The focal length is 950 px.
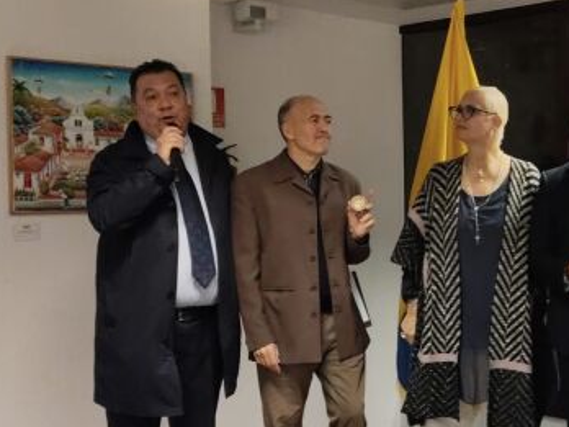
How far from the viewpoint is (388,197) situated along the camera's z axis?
5.97 meters

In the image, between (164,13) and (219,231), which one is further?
(164,13)

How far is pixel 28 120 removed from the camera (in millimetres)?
4169

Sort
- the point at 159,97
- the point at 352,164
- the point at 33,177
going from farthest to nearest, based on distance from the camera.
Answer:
the point at 352,164, the point at 33,177, the point at 159,97

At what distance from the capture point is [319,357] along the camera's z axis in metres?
3.30

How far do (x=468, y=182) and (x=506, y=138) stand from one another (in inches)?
86.9

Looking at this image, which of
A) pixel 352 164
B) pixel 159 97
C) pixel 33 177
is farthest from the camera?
pixel 352 164

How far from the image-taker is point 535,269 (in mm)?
3239

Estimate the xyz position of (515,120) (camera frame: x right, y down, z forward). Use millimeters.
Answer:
(1339, -542, 5392)

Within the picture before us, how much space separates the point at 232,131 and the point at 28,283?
1532mm

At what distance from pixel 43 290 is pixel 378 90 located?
8.51ft

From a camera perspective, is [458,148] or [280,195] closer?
[280,195]

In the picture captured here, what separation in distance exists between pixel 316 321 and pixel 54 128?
163cm

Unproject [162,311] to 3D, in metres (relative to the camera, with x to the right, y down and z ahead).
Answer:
(-0.40, 0.32, 3.19)

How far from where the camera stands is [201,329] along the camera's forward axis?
10.8ft

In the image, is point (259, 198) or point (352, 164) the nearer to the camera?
point (259, 198)

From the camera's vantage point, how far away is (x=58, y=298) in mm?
4277

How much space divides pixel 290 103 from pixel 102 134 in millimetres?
1298

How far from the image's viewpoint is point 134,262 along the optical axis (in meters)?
3.21

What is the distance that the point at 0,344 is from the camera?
4102 mm

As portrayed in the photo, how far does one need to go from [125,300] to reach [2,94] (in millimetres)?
1364

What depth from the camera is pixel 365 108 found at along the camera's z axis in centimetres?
585

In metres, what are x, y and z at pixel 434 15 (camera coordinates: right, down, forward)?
(0.92, -1.22, 5.80)
